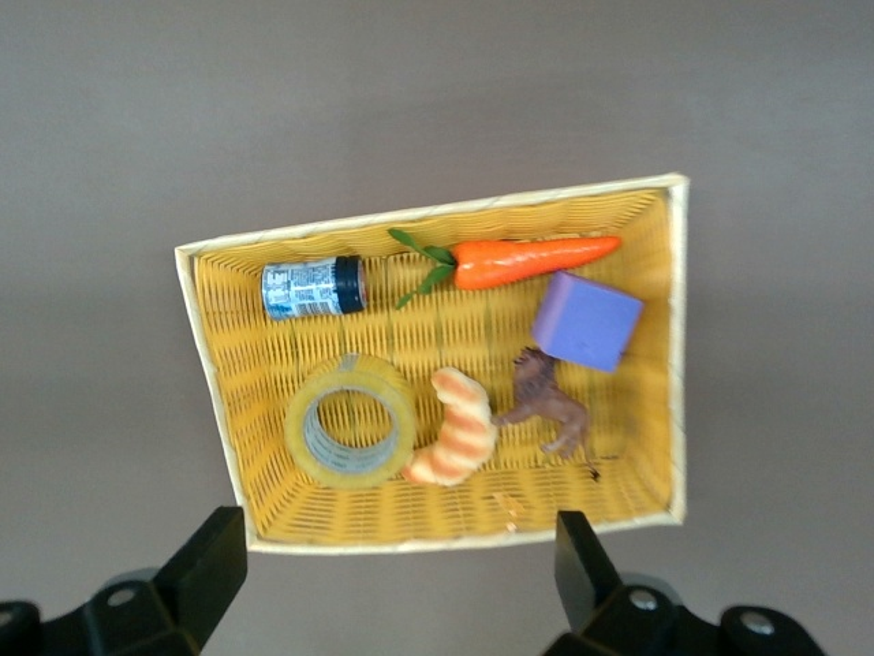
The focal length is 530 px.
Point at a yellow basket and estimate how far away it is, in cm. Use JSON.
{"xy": [260, 358], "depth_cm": 48.2}
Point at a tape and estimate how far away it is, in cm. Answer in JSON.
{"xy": [337, 465], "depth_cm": 46.6}
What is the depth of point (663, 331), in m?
0.422
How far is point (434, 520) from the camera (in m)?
0.480
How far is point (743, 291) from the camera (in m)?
0.466
